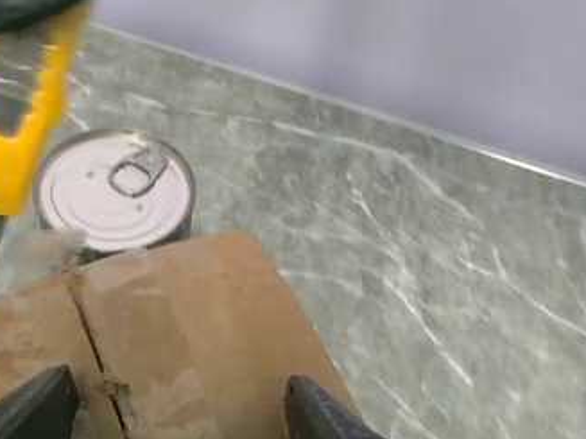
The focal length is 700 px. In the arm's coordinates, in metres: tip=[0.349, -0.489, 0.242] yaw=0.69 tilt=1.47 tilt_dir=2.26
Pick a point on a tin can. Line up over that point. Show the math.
Tin can: at (119, 189)
Spot straight below the gripper: (173, 404)
Offset right in the picture ≈ -0.028 m
Offset up in the picture ≈ 0.158 m
Picture right, in the arm's axes = (cos(yaw), sin(yaw)) = (cos(0.69), sin(0.69)) = (0.771, 0.637)
Picture up, in the arm's axes = (-sin(yaw), cos(yaw)) = (-0.637, 0.771)
Move = offset right * picture right + offset up * picture up = -0.028 * (0.771, 0.637) + 0.158 * (-0.637, 0.771) = (-0.122, 0.104) m
Goal = tip + move = (0.349, -0.489) + (-0.122, 0.104) = (0.227, -0.385) m
Distance to move = sqrt((-0.122)^2 + 0.104^2) = 0.160 m
Already lined up (within 0.02 m)? 0.160 >= 0.02, so no
